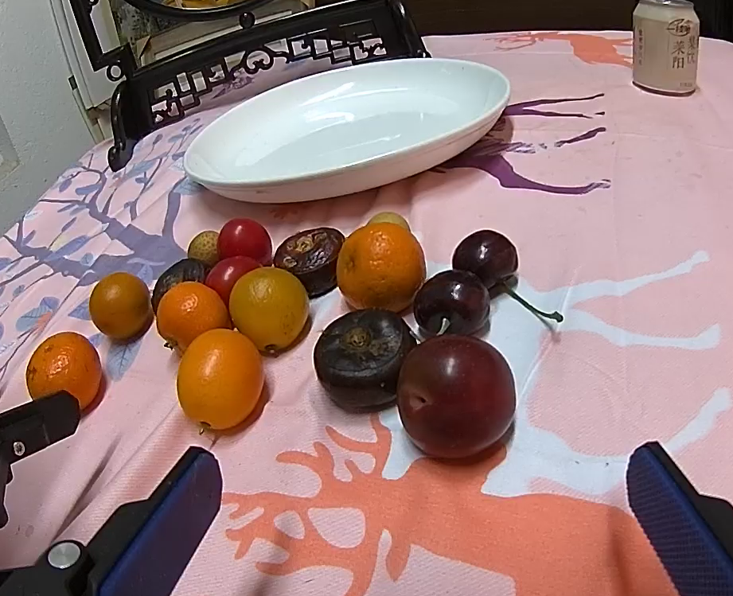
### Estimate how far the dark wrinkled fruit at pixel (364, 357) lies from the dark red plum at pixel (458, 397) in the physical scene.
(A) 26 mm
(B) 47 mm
B

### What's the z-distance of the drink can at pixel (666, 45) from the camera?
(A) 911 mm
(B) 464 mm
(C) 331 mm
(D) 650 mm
C

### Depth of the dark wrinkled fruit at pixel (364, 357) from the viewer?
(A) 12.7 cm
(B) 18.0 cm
B

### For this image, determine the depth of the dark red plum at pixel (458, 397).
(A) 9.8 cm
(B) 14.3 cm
B

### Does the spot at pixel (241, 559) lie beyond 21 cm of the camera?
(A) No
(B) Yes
A

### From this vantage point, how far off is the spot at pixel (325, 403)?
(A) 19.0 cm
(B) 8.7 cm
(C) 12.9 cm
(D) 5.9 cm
A

